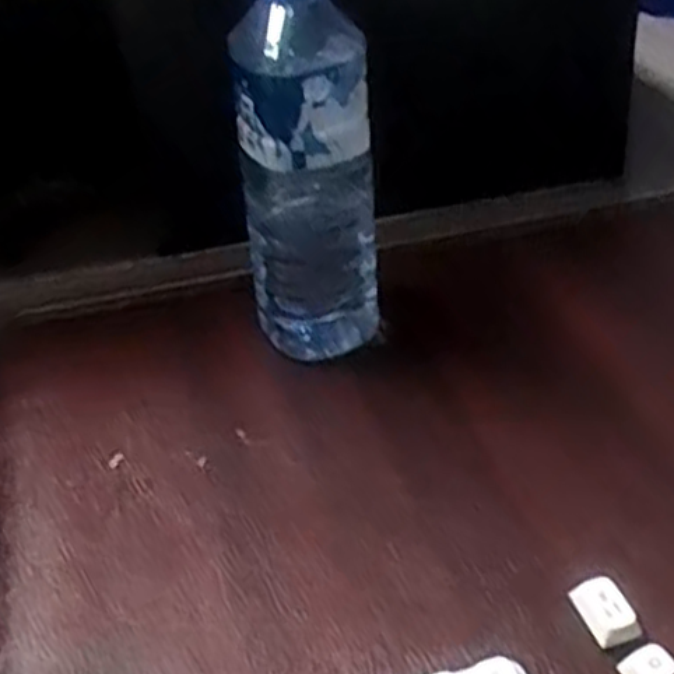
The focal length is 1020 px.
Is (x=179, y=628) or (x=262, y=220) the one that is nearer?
(x=179, y=628)

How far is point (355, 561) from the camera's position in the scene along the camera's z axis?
0.451 m

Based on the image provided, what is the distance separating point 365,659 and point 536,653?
2.58 inches

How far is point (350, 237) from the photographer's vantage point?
1.793ft

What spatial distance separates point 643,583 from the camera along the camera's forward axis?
0.419m

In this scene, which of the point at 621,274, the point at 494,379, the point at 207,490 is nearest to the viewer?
the point at 207,490

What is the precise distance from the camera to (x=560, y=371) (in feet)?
1.789

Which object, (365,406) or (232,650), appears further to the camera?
(365,406)

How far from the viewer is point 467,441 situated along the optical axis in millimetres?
509

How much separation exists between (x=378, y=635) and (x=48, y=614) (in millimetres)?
139

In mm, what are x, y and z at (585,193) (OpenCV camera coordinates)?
(165, -95, 669)

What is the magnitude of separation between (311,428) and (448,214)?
7.52 inches

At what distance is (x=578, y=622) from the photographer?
397mm

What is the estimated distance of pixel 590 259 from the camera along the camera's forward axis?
2.060ft

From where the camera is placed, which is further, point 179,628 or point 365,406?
point 365,406

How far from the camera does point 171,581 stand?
43.7 cm

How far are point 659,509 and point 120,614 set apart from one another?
0.239 metres

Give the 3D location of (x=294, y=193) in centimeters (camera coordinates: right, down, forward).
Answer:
(-2.3, -7.6, 53.8)

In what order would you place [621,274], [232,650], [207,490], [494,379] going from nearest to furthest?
[232,650]
[207,490]
[494,379]
[621,274]

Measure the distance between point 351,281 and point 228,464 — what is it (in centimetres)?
12.9

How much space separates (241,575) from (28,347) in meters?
0.267

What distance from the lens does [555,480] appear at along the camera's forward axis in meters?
0.478

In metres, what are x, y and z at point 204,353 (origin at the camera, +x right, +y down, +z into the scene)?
(-0.078, 0.009, 0.602)
